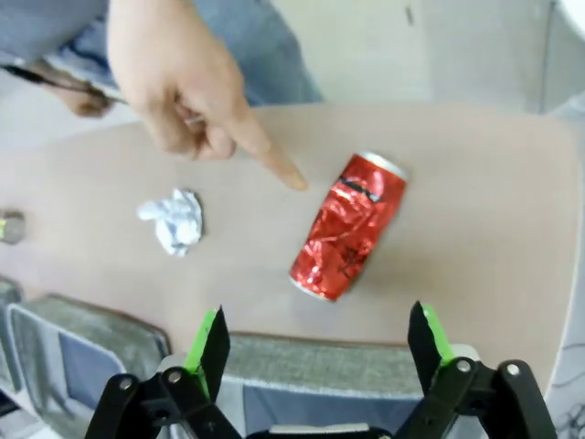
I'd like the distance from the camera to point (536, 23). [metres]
0.932 metres.
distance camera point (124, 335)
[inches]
13.0 inches.
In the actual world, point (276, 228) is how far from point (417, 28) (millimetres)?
1181 millimetres.
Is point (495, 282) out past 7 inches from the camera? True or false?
True.
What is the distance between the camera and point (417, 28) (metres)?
1.077 metres.
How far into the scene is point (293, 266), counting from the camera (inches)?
11.0 inches.
